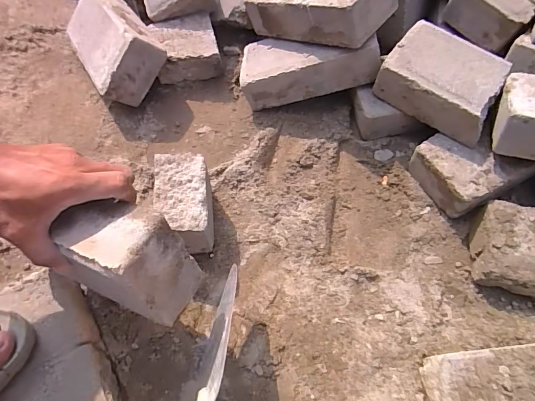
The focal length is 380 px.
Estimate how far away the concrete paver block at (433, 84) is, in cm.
53.2
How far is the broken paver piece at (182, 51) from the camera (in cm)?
64.2
